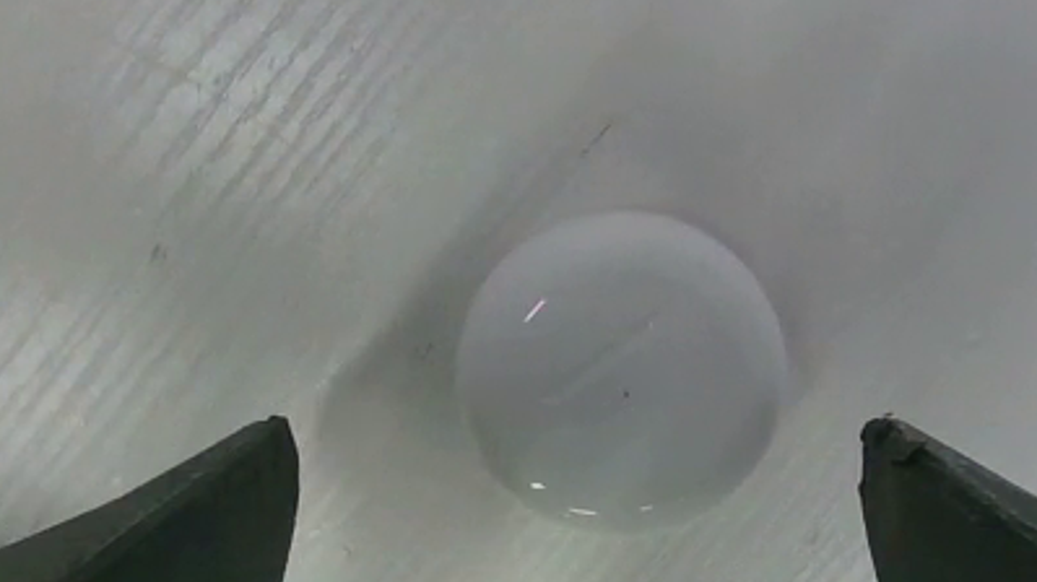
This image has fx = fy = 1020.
[request] open gripper how much for the white round case? Report lengths in centimetres.
[reply] 5.1 centimeters
